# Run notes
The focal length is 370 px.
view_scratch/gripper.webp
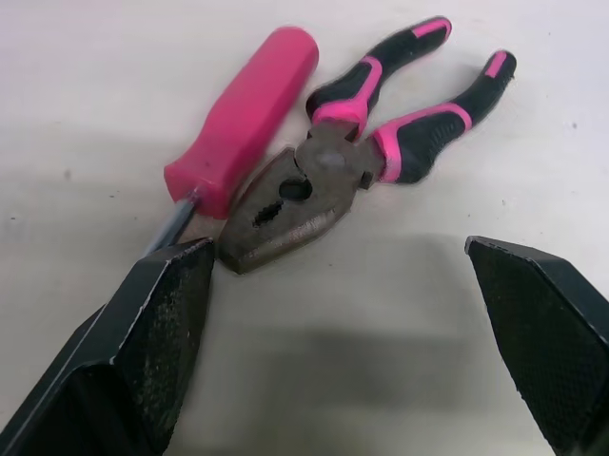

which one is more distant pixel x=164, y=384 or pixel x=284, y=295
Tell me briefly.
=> Looking at pixel x=164, y=384 and pixel x=284, y=295, the one further back is pixel x=284, y=295.
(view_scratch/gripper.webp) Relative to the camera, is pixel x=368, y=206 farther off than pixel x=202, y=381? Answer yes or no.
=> yes
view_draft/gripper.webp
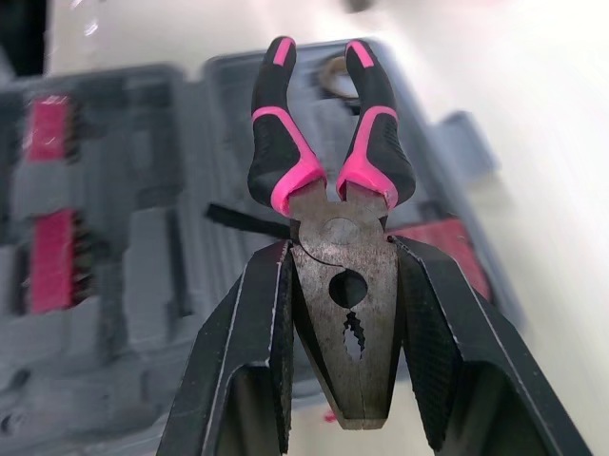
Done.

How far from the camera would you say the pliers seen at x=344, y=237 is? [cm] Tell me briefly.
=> The distance from the camera to the pliers seen at x=344, y=237 is 8.8 centimetres.
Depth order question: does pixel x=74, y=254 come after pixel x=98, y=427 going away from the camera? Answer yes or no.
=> yes
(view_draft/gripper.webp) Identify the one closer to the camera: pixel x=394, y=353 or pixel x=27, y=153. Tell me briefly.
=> Between pixel x=27, y=153 and pixel x=394, y=353, the nearer to the camera turns out to be pixel x=394, y=353.
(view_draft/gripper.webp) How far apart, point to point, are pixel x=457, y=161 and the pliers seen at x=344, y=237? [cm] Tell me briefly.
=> Going straight from pixel x=457, y=161 to the pliers seen at x=344, y=237 covers 14.4 centimetres.
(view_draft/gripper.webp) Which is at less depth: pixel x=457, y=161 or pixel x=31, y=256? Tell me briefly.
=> Pixel x=457, y=161 and pixel x=31, y=256 differ in depth, and the closer of them is pixel x=31, y=256.
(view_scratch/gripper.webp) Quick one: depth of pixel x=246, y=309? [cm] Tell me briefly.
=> The depth of pixel x=246, y=309 is 9.9 centimetres.
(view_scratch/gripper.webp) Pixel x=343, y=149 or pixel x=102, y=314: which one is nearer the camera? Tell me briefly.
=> Of pixel x=343, y=149 and pixel x=102, y=314, nearest the camera position is pixel x=102, y=314.
